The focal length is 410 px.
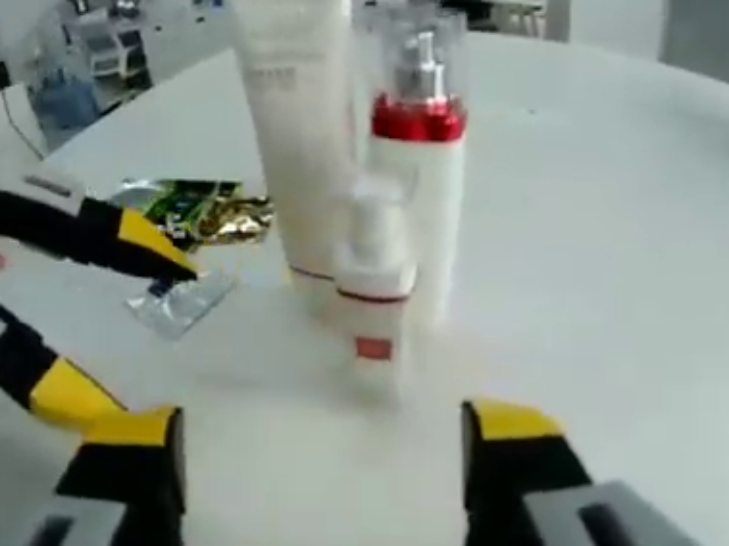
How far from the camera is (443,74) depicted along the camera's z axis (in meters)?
0.136

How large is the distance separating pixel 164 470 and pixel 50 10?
4356 mm

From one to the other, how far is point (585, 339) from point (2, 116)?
2194 millimetres

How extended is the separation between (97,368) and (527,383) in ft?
0.826

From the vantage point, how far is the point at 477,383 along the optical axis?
0.200 metres

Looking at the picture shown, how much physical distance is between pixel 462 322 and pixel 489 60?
615 mm

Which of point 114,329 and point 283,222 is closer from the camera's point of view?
point 283,222

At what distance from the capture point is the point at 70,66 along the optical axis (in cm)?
252.8

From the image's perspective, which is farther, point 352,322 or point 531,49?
point 531,49

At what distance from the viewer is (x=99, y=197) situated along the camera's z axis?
0.364m

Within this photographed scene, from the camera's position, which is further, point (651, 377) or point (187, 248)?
point (187, 248)

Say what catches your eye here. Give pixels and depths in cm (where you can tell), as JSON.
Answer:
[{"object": "clear packet", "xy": [172, 298]}, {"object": "foil sachet", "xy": [191, 208], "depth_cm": 32.7}, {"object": "tube", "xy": [299, 95], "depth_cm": 15.1}]

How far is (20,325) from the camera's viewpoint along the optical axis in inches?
4.21

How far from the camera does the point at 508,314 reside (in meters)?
0.232

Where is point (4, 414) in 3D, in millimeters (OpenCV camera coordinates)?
(-228, 103, 173)

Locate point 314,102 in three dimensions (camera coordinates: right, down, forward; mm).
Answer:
(-20, -69, 152)

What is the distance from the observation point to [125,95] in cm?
270.5

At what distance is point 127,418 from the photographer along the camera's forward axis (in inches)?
3.46
